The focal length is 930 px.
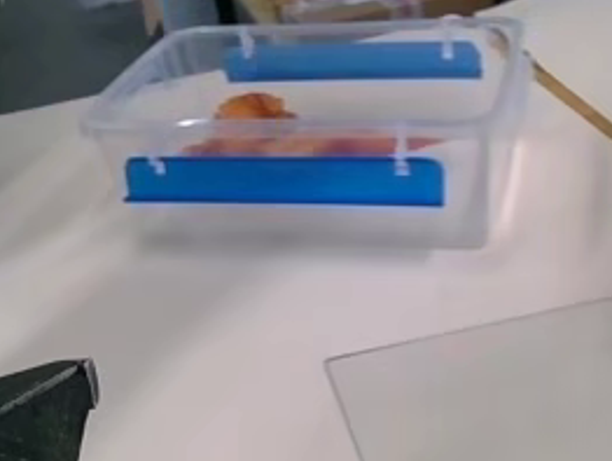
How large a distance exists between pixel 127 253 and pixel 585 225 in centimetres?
21.7

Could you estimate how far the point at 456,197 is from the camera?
1.329 feet

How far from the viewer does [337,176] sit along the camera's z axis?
394mm

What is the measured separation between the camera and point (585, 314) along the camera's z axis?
1.184ft

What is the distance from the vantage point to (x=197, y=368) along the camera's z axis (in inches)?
14.60

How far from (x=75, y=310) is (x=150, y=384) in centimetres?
6.8

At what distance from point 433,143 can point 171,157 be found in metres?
0.114

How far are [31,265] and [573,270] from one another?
253 mm

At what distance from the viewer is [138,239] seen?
45.9 centimetres

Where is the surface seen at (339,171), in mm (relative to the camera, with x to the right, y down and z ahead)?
(15, -24, 394)

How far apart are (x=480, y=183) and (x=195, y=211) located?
15.2 centimetres

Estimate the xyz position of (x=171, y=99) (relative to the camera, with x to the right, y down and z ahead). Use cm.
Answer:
(-6.9, -6.7, 49.7)

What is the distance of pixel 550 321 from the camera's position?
14.23 inches

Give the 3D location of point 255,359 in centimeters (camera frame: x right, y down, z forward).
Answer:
(-2.0, 5.2, 37.0)

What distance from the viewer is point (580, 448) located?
0.979 ft

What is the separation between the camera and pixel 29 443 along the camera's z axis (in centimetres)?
8.5

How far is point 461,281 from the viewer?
15.53 inches

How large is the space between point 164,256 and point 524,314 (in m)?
0.174
